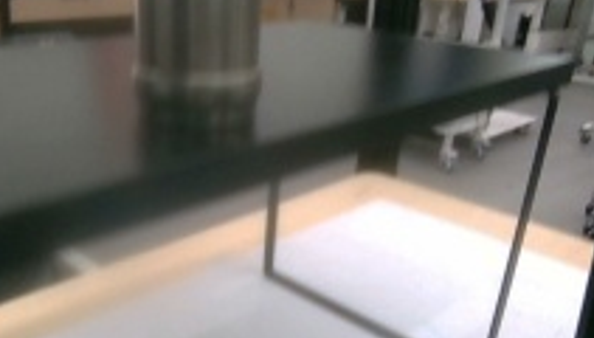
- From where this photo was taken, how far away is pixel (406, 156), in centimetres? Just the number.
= 297.5
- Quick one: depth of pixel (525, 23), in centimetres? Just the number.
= 519.6
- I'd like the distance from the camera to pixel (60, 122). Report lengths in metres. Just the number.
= 0.188
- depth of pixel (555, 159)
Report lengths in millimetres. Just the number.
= 3062
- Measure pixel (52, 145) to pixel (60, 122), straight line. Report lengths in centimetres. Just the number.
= 2.2
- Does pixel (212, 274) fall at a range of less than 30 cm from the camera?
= No.
